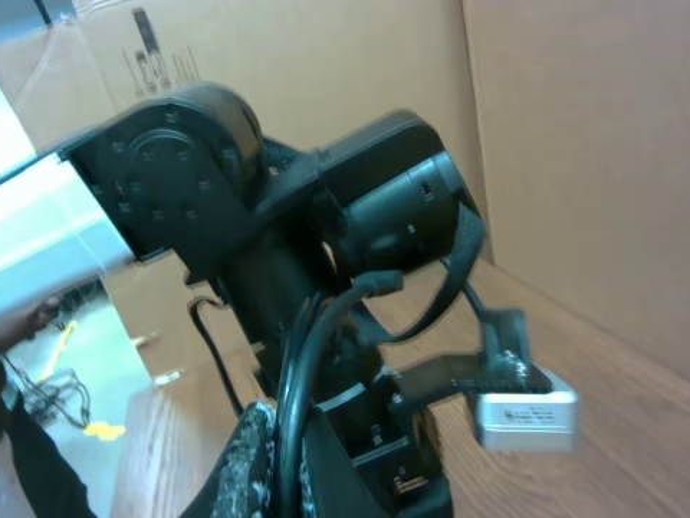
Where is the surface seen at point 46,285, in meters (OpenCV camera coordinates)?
(-0.135, 0.012, 0.197)

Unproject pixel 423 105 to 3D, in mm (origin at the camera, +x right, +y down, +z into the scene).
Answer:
(153, -304, 941)

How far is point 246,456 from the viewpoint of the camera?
69 millimetres

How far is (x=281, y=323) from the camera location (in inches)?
8.12

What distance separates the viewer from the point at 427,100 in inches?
37.03

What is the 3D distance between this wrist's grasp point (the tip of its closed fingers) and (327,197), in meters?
0.120

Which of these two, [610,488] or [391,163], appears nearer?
[391,163]

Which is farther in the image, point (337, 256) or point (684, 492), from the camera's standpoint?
point (684, 492)

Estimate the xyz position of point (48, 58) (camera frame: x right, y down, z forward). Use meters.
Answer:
(-0.483, -0.327, 0.707)

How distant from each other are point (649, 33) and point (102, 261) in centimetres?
60.7

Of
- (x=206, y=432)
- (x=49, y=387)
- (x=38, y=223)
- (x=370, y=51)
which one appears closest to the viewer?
(x=38, y=223)

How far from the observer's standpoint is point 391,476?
192 mm

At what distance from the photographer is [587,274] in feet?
2.488

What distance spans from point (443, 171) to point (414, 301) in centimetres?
79.8

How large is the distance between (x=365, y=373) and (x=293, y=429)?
13.5 cm

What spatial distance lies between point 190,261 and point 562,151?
0.673 meters

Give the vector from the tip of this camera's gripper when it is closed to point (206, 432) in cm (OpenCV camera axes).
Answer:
(-22.6, 26.0, 67.7)

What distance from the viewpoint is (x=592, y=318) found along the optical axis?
2.556 feet

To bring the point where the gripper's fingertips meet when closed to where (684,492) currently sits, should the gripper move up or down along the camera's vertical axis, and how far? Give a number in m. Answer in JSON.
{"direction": "down", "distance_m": 0.211}

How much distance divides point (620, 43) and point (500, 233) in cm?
42.6

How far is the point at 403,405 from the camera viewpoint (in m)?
0.213

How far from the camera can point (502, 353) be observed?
0.227m

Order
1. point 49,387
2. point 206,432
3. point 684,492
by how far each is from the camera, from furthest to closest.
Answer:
point 49,387
point 206,432
point 684,492

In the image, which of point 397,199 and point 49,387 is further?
point 49,387

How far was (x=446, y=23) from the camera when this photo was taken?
893 mm

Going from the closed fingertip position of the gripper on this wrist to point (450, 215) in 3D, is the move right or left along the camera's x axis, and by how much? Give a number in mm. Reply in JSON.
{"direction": "right", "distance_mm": 53}

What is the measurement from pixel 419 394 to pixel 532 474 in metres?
0.452
